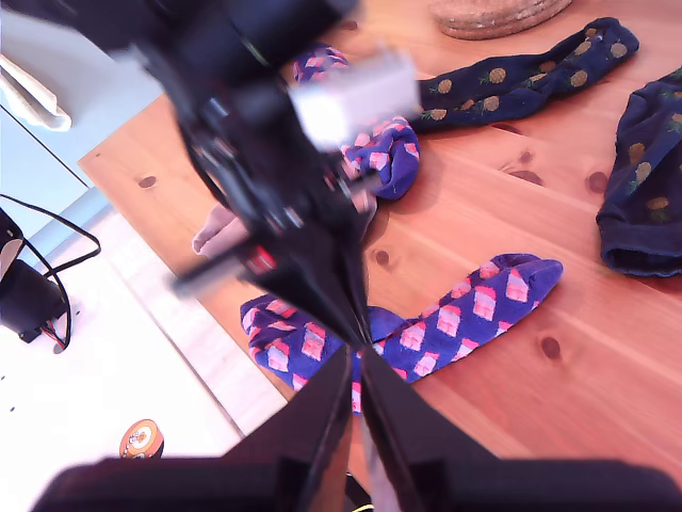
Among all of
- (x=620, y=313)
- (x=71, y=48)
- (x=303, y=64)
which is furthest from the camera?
(x=71, y=48)

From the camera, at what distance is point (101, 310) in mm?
498

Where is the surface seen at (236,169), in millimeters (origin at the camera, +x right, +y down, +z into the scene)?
(-57, -46, 247)

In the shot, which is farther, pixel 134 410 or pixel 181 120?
pixel 134 410

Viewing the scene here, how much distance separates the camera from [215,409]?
379 mm

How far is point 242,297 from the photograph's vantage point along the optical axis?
0.459 meters

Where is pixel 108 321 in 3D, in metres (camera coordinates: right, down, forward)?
(-0.240, 0.063, 0.485)

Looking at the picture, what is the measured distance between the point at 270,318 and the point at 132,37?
22.2 centimetres

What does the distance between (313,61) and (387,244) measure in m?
0.278

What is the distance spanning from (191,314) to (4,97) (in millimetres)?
1747

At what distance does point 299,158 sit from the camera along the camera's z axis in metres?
0.259

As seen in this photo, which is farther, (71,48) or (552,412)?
(71,48)

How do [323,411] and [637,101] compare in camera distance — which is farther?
[637,101]

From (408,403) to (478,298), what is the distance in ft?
0.808

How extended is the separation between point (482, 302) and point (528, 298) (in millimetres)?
30

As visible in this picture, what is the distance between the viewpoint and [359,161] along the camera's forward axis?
1.501 feet

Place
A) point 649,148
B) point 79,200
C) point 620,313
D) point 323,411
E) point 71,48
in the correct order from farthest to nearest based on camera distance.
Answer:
1. point 79,200
2. point 71,48
3. point 649,148
4. point 620,313
5. point 323,411

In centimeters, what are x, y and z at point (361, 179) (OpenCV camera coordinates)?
(0.9, -5.0, 30.6)

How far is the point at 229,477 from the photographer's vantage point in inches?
2.15

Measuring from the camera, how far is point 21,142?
1795 mm

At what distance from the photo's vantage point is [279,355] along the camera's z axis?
362 mm

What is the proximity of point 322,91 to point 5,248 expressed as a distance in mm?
389

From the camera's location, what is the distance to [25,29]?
66.52 inches
